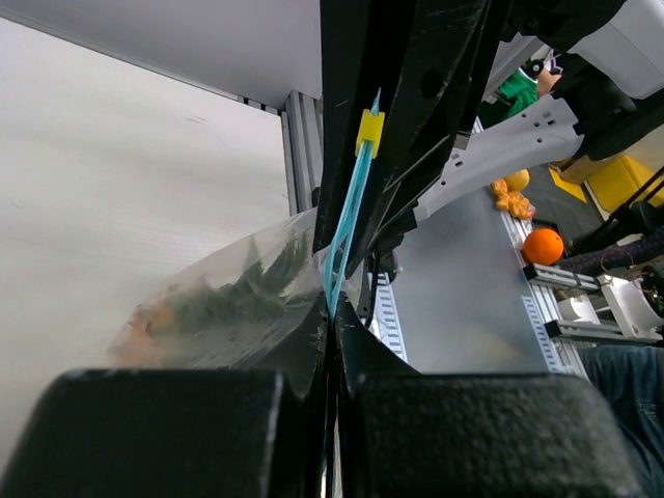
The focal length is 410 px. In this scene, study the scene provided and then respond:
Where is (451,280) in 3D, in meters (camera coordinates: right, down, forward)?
(0.197, 0.048, 0.687)

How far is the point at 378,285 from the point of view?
0.585 m

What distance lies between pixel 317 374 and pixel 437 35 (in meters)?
0.120

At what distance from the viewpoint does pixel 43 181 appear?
0.405 m

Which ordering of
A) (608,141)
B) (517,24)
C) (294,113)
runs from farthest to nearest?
1. (294,113)
2. (608,141)
3. (517,24)

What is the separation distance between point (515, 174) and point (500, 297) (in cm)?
35.0

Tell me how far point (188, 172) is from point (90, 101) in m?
0.138

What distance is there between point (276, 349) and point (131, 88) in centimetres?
54.8

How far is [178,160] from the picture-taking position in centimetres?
50.6

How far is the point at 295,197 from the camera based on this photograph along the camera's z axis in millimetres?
586

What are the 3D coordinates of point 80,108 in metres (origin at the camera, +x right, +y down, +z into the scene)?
(-0.297, -0.167, 0.467)

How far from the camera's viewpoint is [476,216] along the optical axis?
837mm

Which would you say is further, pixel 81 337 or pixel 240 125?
pixel 240 125

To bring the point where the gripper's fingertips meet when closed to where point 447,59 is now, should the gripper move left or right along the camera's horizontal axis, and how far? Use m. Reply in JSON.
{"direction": "right", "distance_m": 0.041}

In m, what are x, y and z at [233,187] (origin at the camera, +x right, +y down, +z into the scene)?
(-0.134, -0.085, 0.532)

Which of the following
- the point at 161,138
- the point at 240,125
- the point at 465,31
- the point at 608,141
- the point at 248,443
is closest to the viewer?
the point at 248,443

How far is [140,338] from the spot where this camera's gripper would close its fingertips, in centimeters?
29.5

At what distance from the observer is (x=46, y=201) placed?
0.397m

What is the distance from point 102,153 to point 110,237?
4.31 inches

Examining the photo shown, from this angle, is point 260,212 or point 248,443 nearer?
point 248,443

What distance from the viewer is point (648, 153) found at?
11.584 feet

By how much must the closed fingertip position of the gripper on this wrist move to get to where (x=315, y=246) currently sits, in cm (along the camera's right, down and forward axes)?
(-0.7, -2.0, 2.7)

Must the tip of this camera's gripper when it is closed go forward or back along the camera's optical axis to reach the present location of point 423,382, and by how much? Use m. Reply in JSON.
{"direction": "back", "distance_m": 0.115}

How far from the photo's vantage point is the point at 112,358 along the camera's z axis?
361 millimetres

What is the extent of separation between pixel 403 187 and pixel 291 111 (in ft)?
1.785

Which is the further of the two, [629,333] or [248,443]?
[629,333]

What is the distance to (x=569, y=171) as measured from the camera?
12.262ft
